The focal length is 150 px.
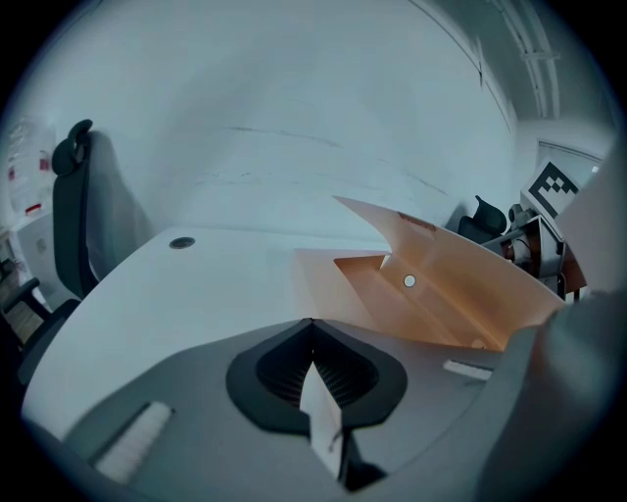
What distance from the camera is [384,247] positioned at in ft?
1.847

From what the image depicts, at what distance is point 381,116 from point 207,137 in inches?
22.45

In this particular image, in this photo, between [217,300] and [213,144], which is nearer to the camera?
[217,300]

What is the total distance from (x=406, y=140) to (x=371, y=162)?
7.57 inches

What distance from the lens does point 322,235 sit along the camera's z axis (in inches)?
21.13

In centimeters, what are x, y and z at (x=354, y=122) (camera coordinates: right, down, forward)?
(13.4, -40.9, 38.7)

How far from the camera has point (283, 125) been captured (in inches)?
14.00

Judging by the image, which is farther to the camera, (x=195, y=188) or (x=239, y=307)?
(x=195, y=188)

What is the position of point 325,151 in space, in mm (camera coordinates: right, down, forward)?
(40, -301, 416)

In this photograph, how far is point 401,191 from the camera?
53.6 cm

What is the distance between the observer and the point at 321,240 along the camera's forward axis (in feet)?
1.653

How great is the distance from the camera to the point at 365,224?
0.561m

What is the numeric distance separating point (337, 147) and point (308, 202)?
0.204 meters

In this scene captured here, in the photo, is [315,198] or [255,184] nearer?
[255,184]

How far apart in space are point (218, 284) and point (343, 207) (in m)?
0.443

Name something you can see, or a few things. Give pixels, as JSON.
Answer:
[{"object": "folder", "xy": [445, 294]}]

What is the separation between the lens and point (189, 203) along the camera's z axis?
379 millimetres

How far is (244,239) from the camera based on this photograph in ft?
1.322
